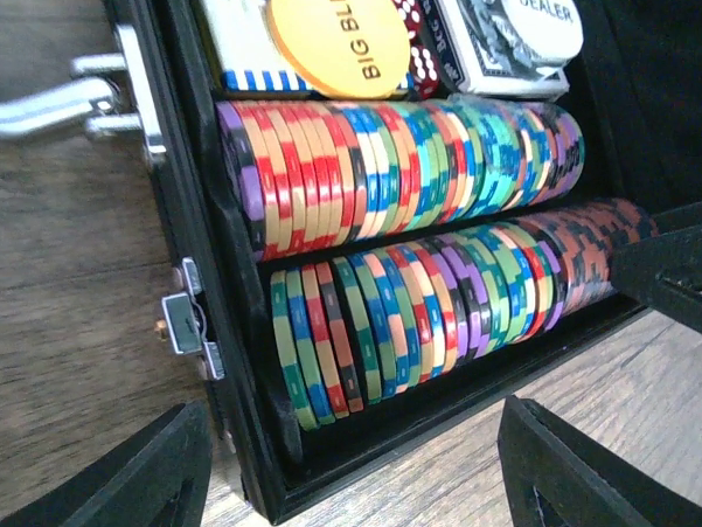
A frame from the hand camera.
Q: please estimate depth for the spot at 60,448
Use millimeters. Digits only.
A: 105
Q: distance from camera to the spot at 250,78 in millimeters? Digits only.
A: 122
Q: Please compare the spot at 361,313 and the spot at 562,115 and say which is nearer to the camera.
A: spot at 361,313
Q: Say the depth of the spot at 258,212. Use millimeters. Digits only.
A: 99
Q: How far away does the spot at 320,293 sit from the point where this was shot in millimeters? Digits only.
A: 107
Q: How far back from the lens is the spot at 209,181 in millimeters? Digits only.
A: 96
